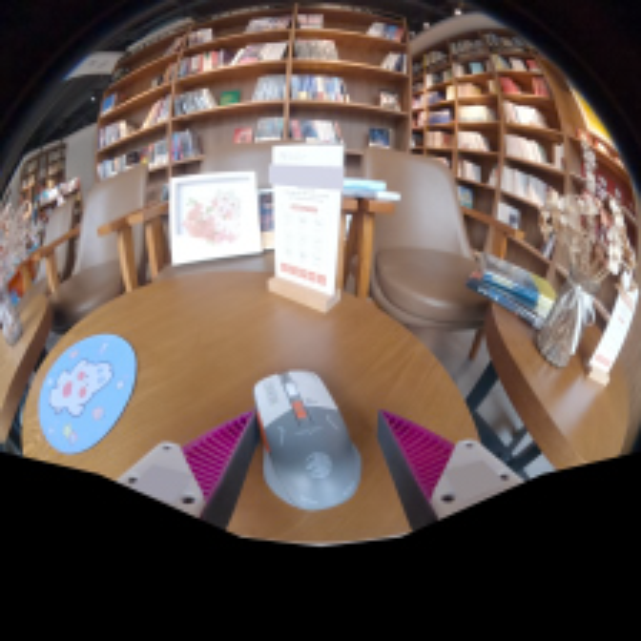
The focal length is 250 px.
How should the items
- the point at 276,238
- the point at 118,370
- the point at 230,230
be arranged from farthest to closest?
the point at 230,230
the point at 276,238
the point at 118,370

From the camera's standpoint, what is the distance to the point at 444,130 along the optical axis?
2212 millimetres

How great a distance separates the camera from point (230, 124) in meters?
1.414

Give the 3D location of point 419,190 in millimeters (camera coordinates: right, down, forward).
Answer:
(397, -520, 857)

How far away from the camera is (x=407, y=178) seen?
2.758 ft

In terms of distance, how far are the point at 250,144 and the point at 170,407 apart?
37.94 inches

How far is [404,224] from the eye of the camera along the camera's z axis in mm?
887

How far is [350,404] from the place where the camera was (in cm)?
22.1

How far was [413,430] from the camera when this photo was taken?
4.72 inches

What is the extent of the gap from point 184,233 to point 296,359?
621 mm

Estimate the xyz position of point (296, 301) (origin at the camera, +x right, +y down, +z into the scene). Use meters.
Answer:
(-0.035, -0.025, 0.357)

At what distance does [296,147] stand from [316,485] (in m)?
0.335

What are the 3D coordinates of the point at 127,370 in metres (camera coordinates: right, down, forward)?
(-0.225, 0.060, 0.221)

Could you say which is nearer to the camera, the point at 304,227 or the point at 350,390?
the point at 350,390

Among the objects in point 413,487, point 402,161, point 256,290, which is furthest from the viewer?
point 402,161

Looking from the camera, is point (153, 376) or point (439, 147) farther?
point (439, 147)

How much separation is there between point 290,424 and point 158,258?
0.794 m

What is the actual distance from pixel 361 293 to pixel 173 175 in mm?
1781

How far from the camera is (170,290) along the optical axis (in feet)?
1.219

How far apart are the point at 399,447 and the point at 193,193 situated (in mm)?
826

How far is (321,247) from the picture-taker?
12.11 inches

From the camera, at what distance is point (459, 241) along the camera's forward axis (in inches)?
36.53

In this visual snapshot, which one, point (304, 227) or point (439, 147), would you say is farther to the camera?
point (439, 147)
